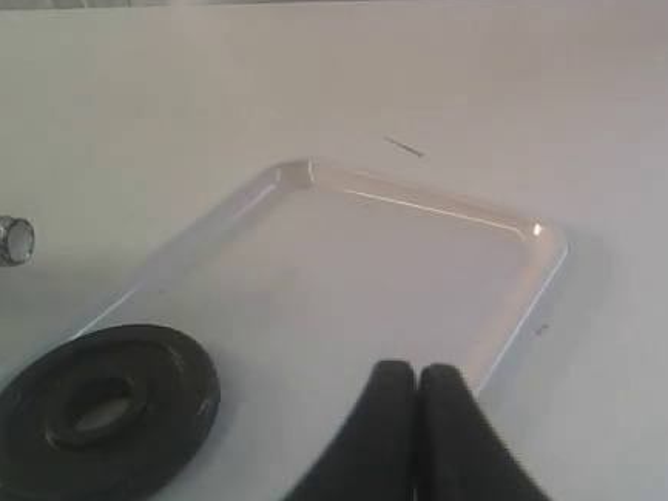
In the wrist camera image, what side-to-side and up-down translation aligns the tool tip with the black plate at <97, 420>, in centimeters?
Needs 13.3 centimeters to the left and 12.7 centimeters down to point at the black plate at <97, 420>.
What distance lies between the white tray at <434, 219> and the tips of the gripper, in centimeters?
The white tray at <434, 219> is 30.2 centimeters away.
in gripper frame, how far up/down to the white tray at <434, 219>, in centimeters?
For the arm to point straight at the white tray at <434, 219>, its up/down shift in gripper coordinates is 8.1 centimeters down.
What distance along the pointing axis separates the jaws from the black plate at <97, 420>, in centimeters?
17.5 centimeters in the pointing direction.
